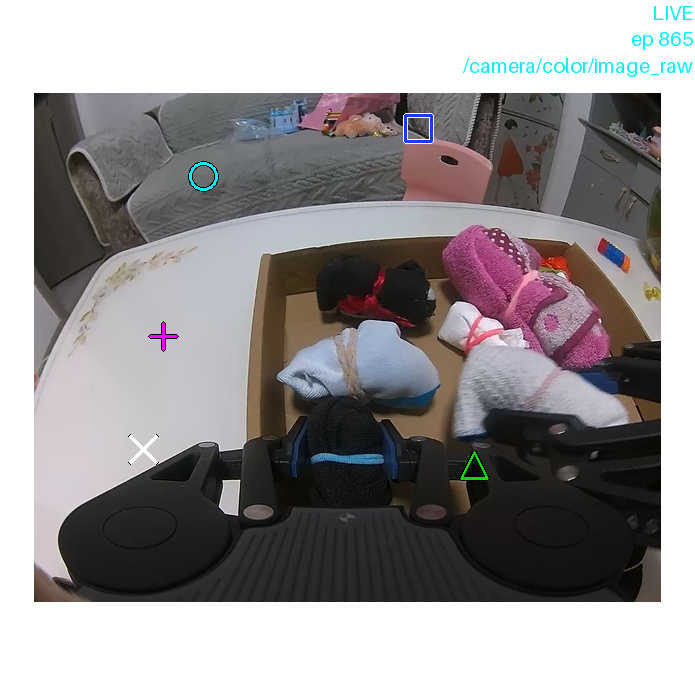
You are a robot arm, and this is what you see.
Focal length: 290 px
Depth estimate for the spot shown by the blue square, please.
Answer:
Somewhere near 924 mm.
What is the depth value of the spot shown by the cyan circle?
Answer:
Somewhere near 777 mm.
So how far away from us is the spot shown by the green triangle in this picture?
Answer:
Its depth is about 87 mm.
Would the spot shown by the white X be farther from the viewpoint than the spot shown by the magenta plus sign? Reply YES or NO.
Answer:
NO.
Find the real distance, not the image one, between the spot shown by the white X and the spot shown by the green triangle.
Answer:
220 mm
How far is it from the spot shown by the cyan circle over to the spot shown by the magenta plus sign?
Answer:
867 mm or so.
